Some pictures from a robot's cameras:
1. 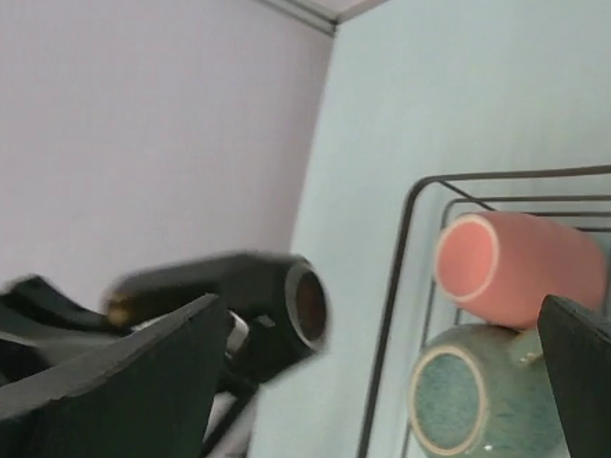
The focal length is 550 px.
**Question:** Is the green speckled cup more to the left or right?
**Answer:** right

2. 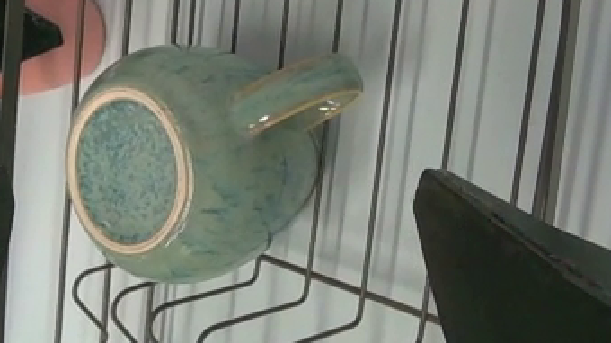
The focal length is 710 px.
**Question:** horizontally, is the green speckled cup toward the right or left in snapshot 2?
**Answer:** left

